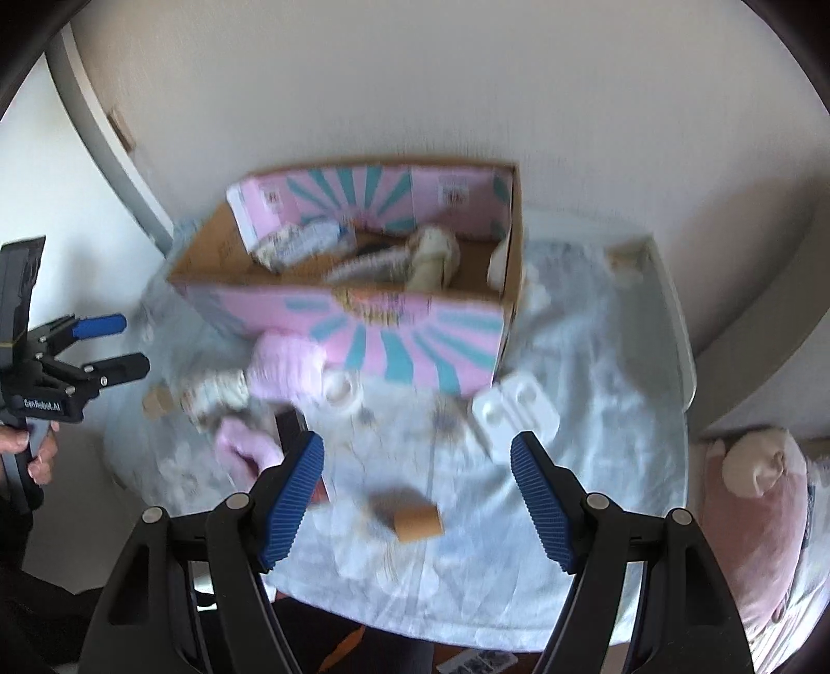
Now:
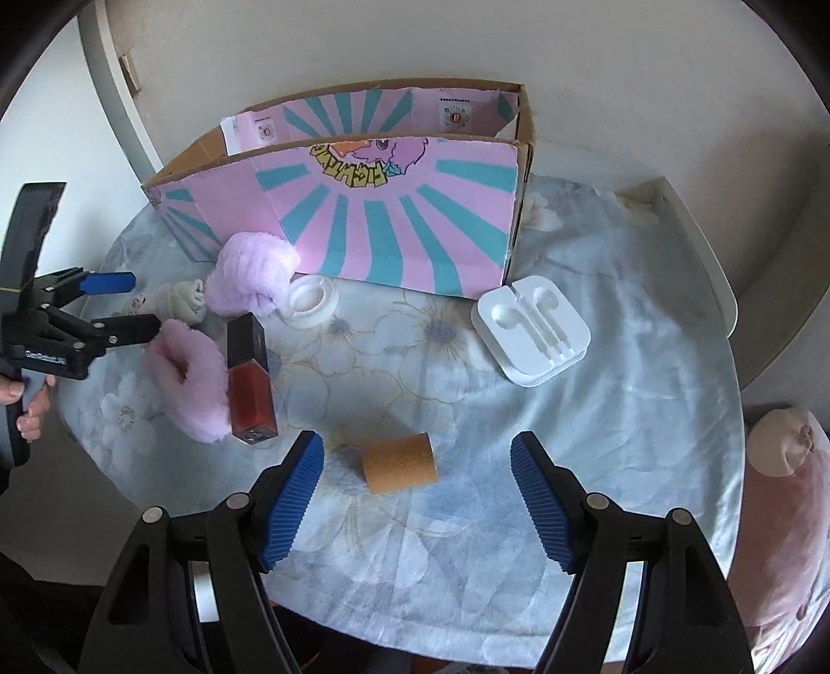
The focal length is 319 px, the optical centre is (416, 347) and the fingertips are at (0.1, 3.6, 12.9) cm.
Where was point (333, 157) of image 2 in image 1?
[352, 299]
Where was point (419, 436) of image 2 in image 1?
[431, 504]
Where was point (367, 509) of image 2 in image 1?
[398, 551]
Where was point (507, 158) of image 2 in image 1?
[495, 315]
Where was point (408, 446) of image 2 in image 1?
[423, 510]
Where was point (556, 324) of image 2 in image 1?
[532, 415]
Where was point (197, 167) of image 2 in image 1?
[223, 280]
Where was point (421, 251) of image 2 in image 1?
[428, 360]
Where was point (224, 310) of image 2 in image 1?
[266, 398]
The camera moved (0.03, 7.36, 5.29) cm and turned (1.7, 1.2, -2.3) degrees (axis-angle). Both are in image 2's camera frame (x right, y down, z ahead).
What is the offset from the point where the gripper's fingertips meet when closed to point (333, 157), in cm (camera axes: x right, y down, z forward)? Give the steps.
In image 1: (352, 299)
Lens distortion: too large to triangulate
Depth by eye ≈ 13.8 cm
Right of the camera ≈ -4.2 cm
Down from the camera ≈ -9.7 cm
Offset = (right, down, depth) − fingertips = (-4.2, -9.7, 13.8) − (0.1, 3.6, 12.9) = (-4.3, -13.3, 0.9) cm
Between the fingers? no
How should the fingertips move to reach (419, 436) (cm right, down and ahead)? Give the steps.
In image 1: (431, 504)
Lens distortion: too large to triangulate
Depth by eye ≈ 13.9 cm
Right of the camera = (x − centre x) × depth / focal length = (419 − 416) × 13.9 / 319 = 0.1 cm
Down from the camera = (y − centre y) × depth / focal length = (436 − 347) × 13.9 / 319 = 3.9 cm
Offset = (right, down, depth) − fingertips = (0.1, 3.9, 13.9) − (0.1, 3.6, 12.9) = (0.0, 0.3, 1.0) cm
Between the fingers? maybe
